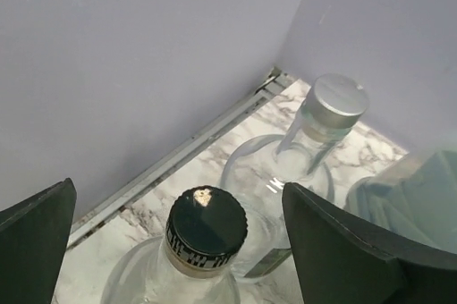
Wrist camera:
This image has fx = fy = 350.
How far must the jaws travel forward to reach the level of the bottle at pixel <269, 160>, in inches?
3.1 in
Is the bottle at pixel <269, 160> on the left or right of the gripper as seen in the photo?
right
